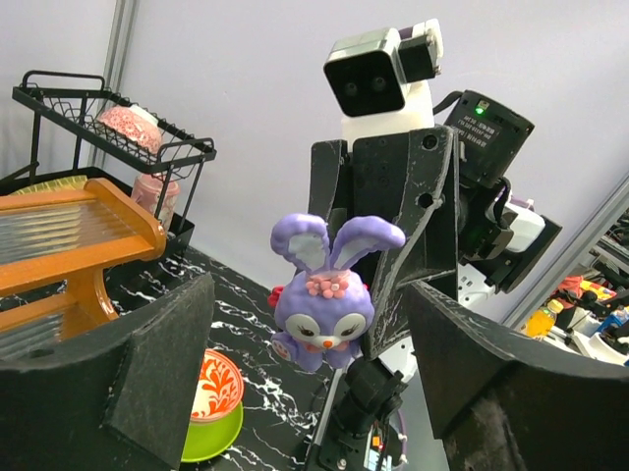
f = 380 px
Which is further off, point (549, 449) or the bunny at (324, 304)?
the bunny at (324, 304)

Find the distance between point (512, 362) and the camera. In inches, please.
about 2.9 inches

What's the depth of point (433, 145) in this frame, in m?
about 0.197 meters

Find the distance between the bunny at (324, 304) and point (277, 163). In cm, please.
about 73.7 centimeters

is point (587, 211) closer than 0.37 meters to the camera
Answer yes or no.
no

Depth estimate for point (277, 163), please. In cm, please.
about 83.6 centimeters

